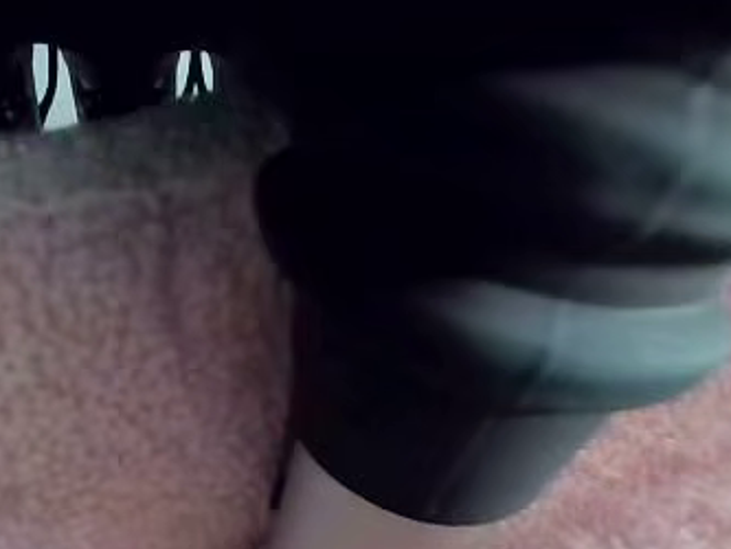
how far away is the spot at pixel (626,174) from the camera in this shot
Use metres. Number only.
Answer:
0.056
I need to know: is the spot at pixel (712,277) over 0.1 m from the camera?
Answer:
No.
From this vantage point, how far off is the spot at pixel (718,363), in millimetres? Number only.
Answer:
71
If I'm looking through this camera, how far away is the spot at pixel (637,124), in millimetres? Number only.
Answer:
55
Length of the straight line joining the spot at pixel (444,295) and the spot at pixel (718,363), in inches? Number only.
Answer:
1.2
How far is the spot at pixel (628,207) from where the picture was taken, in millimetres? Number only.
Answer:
56
